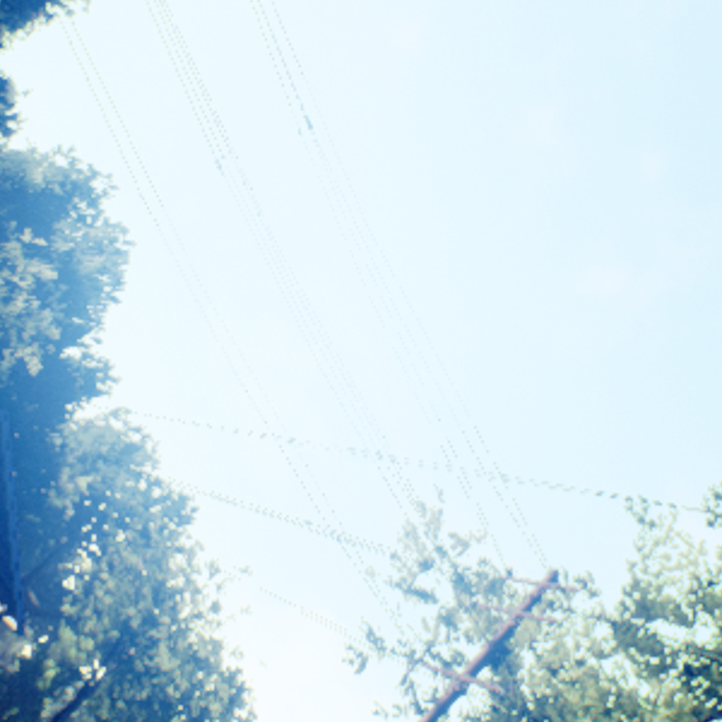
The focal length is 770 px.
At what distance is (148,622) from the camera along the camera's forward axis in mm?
65803

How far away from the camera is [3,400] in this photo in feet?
205

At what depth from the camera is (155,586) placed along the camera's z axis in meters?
65.0

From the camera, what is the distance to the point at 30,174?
75670 millimetres

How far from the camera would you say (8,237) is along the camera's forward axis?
7337 centimetres

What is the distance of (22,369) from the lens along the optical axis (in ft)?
234
